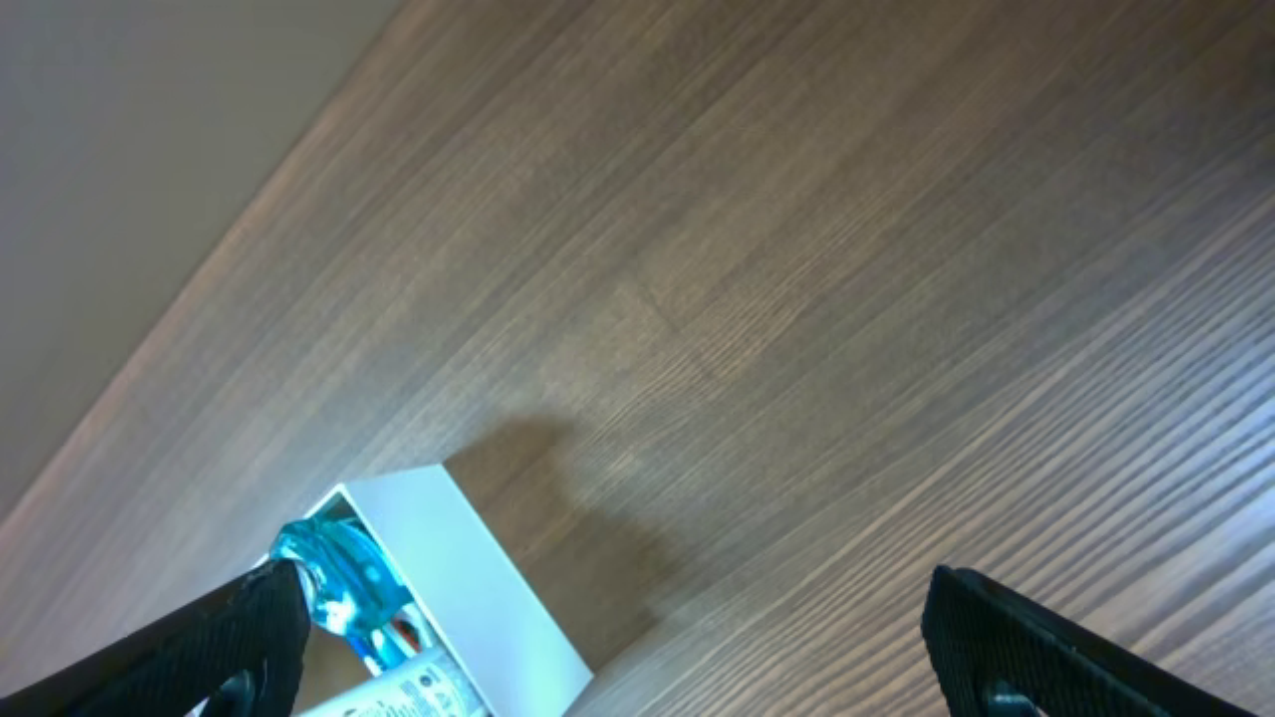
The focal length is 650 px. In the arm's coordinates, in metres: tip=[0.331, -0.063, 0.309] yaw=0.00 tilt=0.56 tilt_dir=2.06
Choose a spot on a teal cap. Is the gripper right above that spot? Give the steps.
Teal cap: pixel (339, 568)
Going straight down, the gripper lands at: (778, 442)
Gap right in the image: about -0.223 m
Gap up in the image: about -0.067 m
Image right, in the arm's axes = (cos(yaw), sin(yaw)) = (cos(0.00), sin(0.00)) = (1.000, 0.000)
Image up, in the arm's axes = (-sin(yaw), cos(yaw)) = (0.000, 1.000)
Move = gap right * image right + gap up * image up = -0.223 * (1.000, 0.000) + (-0.067) * (0.000, 1.000) = (-0.223, -0.067) m
Target = tip + move = (0.331, -0.063) + (-0.223, -0.067) = (0.108, -0.130) m
Length of the move = sqrt((-0.223)^2 + (-0.067)^2) = 0.233 m
Lined up (within 0.02 m)? 0.233 >= 0.02, so no
